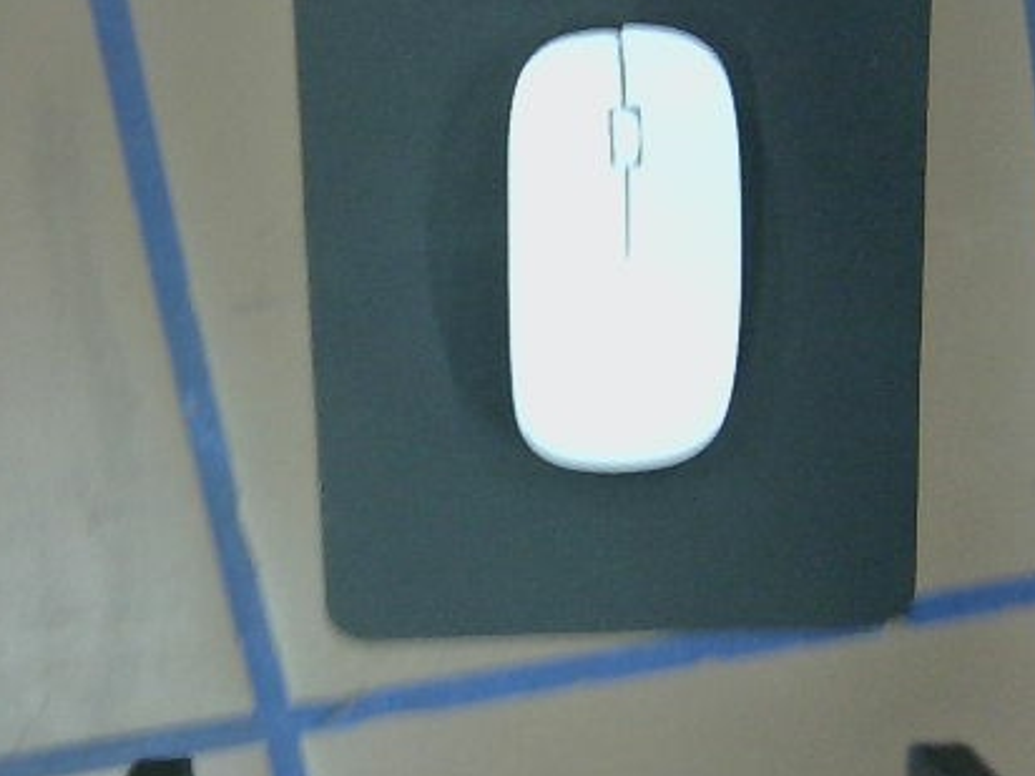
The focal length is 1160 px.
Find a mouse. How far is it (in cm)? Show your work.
Location: (621, 116)
Opposite edges: (625, 26), (625, 470)
Size in the image = 470 - 26 = 444 px
Physical size ≈ 11.2 cm
Distance = focal length * physical size / size in the image = 1160 * 11.2 / 444 = 29.3 cm
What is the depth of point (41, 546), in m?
0.320
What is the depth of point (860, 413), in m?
0.317
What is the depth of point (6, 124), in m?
0.303
